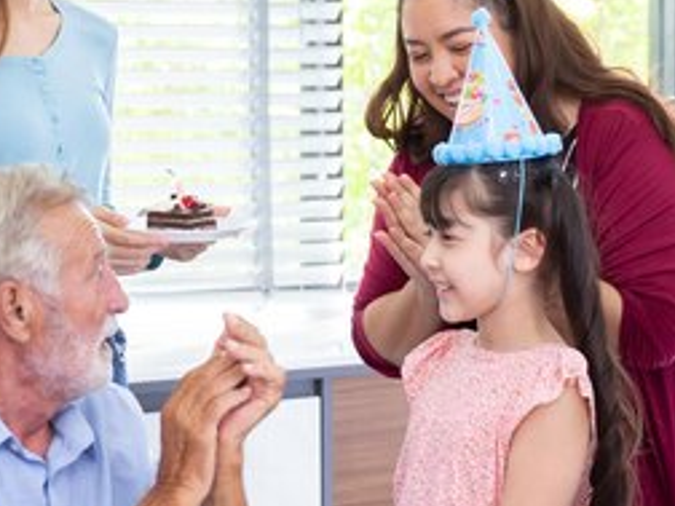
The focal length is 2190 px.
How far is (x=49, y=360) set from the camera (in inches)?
97.1

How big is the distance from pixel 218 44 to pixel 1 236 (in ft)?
6.40

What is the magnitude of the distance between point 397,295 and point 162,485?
69 cm

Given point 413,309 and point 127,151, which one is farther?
point 127,151

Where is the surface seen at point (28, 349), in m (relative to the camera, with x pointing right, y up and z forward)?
(-0.35, -0.11, 2.47)

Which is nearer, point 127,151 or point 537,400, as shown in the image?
point 537,400

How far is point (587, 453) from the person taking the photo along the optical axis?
2680 mm

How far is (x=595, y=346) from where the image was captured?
2762 millimetres

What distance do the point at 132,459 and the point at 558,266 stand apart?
591 mm

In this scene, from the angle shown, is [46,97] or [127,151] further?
[127,151]

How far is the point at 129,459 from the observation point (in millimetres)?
2629

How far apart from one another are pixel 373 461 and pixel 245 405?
1.75m

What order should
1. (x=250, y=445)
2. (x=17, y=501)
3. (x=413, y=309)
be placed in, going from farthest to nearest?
(x=250, y=445)
(x=413, y=309)
(x=17, y=501)

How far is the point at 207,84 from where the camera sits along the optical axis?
436 centimetres

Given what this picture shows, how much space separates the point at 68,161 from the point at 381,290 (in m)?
0.48

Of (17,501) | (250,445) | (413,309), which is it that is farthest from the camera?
(250,445)

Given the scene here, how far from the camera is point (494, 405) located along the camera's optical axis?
2.69 m

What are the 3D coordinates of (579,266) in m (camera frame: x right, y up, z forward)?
(0.30, -0.02, 2.76)

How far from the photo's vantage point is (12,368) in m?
2.48

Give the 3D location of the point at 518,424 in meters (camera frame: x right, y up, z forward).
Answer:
(0.22, -0.21, 2.67)

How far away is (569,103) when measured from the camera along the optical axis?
2936 millimetres

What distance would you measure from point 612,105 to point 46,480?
924 mm

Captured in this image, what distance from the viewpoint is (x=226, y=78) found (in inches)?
173
